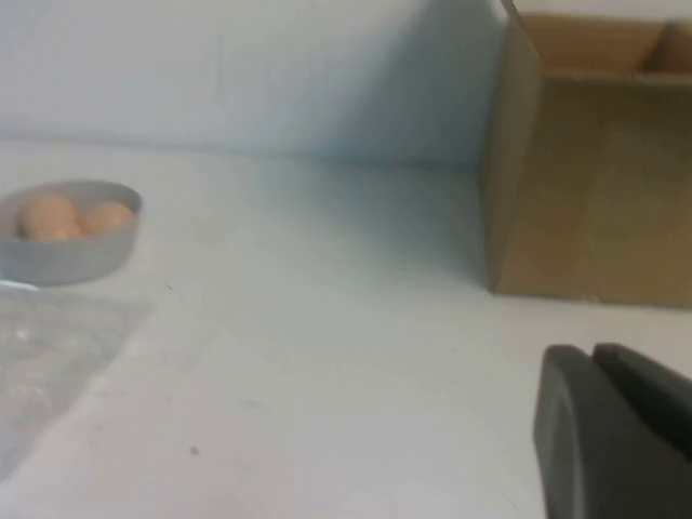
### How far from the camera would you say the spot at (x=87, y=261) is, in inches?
18.7 in.

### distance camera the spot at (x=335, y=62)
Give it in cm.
66.6 cm.

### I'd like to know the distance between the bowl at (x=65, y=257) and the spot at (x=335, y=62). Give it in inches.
13.5 in.

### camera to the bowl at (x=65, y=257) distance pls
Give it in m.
0.462 m.

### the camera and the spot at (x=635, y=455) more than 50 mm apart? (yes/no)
Yes.

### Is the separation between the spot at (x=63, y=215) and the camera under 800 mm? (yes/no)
Yes.

